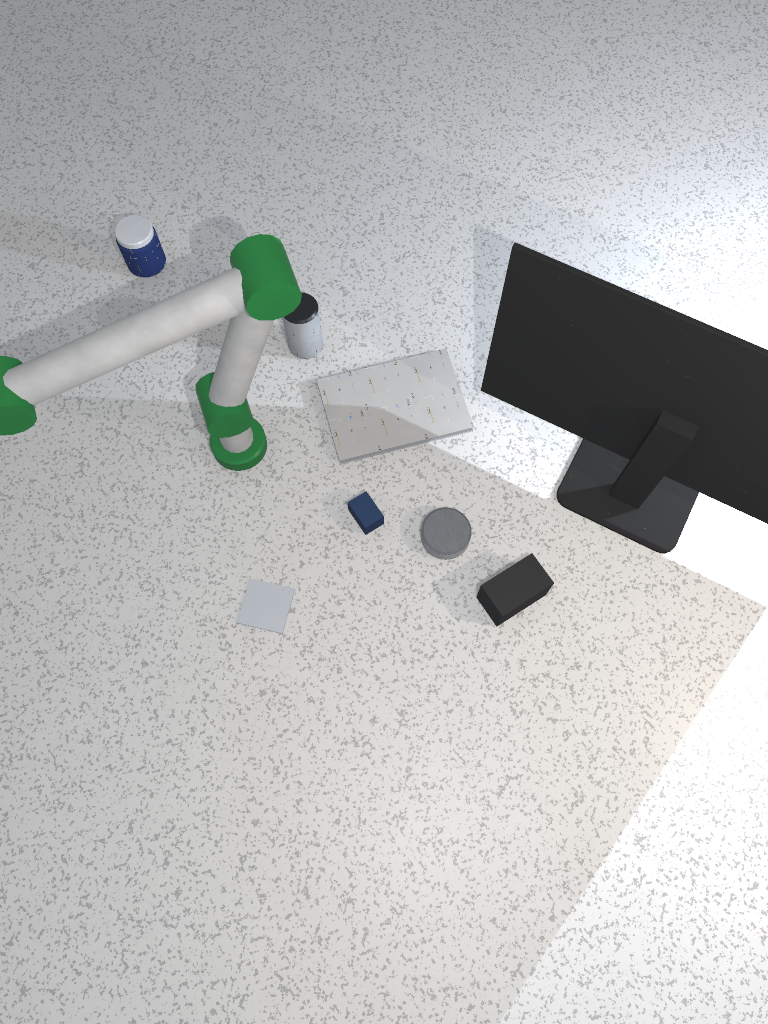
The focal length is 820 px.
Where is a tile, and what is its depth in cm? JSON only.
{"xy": [266, 606], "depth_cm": 136.0}
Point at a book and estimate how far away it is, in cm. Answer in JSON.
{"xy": [394, 406], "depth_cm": 148.1}
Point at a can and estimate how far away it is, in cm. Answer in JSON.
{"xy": [304, 328], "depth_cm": 144.0}
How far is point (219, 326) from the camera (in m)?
1.562
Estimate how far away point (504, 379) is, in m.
1.324
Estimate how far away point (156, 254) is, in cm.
156.0
